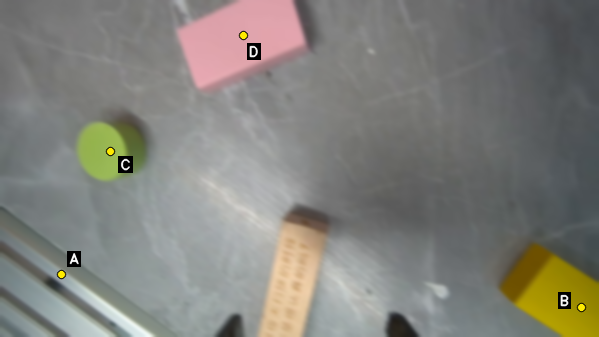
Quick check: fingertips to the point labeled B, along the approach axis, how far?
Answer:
The point labeled B: 0.027 m.
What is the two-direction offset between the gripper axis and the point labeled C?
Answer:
0.110 m left and 0.030 m up should do it.
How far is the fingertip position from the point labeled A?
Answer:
0.192 m away.
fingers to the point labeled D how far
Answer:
Roughly 0.125 m.
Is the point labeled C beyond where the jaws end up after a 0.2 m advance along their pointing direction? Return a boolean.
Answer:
False
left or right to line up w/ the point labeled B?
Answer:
I'm going with right.
